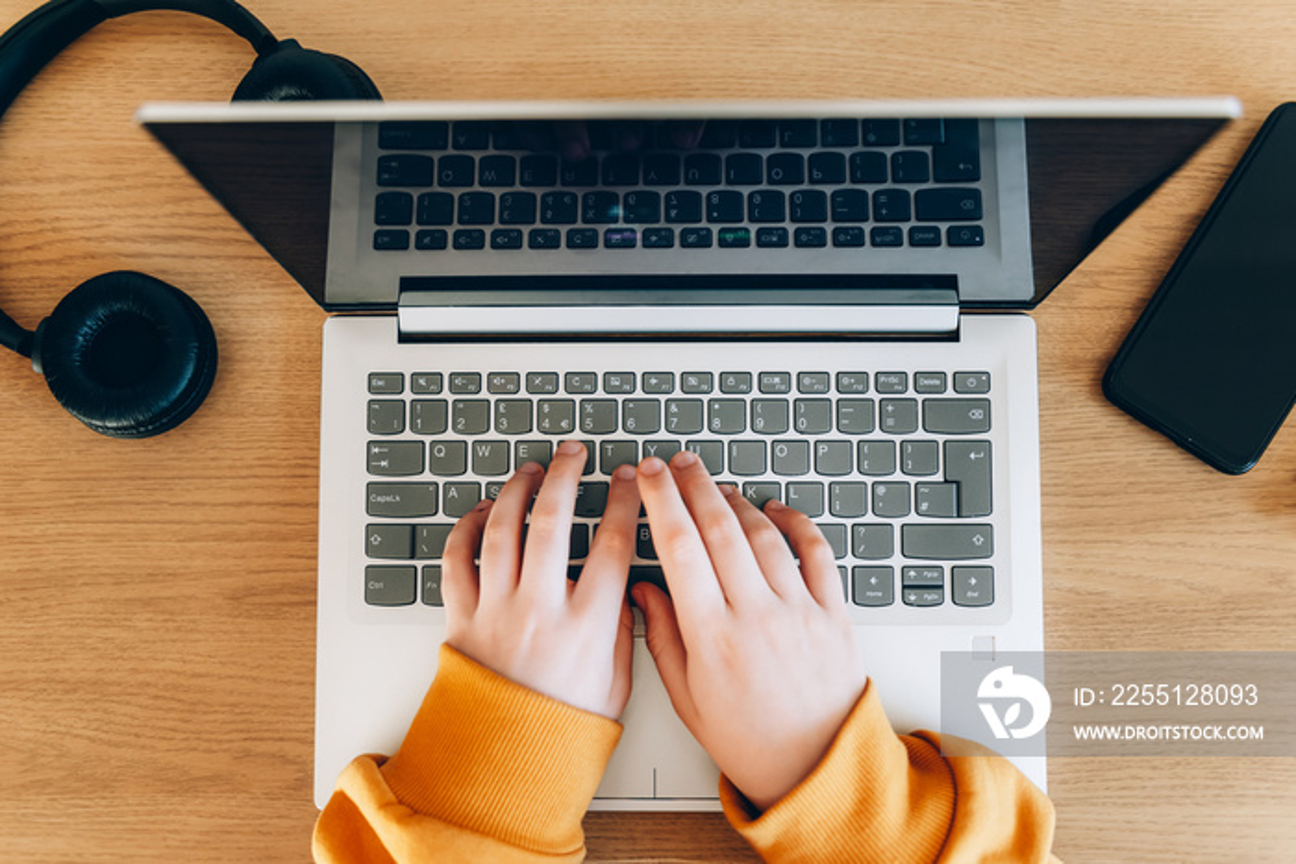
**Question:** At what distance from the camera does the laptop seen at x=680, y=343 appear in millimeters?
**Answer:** 433

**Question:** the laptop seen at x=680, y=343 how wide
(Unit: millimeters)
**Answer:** 289

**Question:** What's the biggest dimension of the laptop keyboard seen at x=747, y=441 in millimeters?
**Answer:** 260

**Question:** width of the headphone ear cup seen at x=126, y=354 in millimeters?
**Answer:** 76

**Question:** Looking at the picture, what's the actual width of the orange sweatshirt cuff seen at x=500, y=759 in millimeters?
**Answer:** 75

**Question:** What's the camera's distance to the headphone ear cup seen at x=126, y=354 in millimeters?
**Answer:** 438

